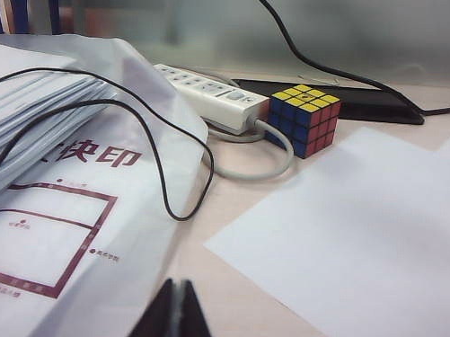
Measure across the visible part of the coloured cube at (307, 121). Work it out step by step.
True size ~ 7.8 cm
Edges: (268, 112), (335, 129)
Apparent size = sqrt((335 - 268)**2 + (129 - 112)**2) = 69 px
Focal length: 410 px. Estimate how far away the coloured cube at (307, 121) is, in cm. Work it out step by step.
Distance from the camera = focal length * true size / apparent size = 410 * 7.8 / 69 = 46.3 cm
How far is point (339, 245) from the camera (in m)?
0.334
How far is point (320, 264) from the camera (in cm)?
31.5
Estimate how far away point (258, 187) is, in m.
0.398
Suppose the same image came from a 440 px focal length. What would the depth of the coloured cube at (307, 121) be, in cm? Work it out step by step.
Distance from the camera = focal length * true size / apparent size = 440 * 7.8 / 69 = 49.7 cm
